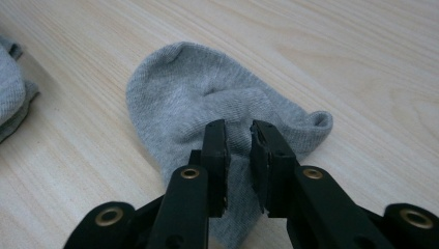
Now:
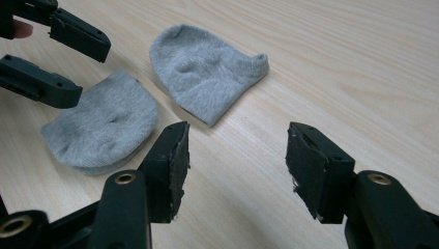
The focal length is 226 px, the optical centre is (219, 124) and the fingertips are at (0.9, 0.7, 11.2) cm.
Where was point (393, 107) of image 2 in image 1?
[335, 70]
